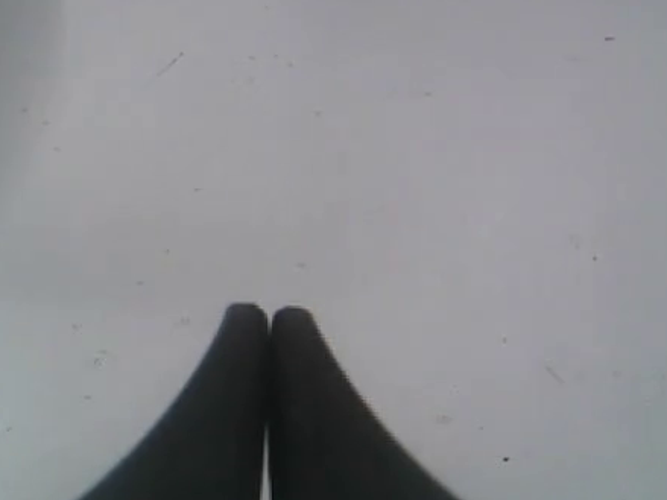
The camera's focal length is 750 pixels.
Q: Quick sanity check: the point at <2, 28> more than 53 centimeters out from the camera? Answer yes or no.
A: No.
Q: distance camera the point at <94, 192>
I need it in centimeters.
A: 29.4 centimeters.
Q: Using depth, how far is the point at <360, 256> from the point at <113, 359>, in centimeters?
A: Roughly 10.1 centimeters in a straight line.
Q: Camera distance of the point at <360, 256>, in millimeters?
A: I'd estimate 285 millimeters.
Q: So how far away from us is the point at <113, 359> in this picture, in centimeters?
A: It's roughly 28.0 centimeters from the lens.
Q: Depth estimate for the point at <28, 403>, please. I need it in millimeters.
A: The depth is 278 millimeters.
